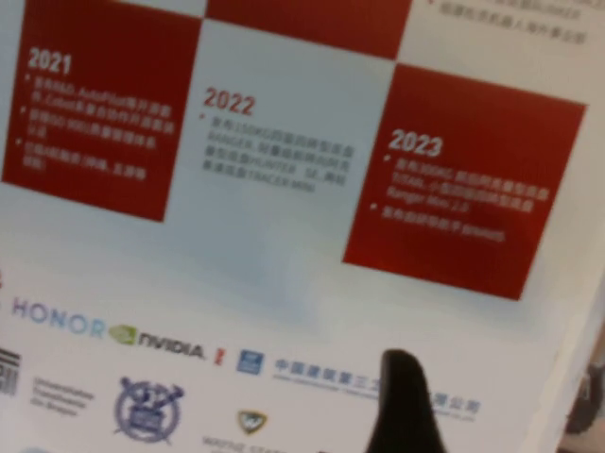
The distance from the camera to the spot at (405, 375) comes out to 4 inches.
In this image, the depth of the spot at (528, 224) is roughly 6 inches.
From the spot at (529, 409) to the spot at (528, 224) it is 2 inches.
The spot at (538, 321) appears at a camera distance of 6 inches.
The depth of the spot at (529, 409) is 6 inches.
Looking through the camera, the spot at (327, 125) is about 6 inches away.
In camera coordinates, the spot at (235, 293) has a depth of 7 inches.
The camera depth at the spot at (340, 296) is 7 inches.
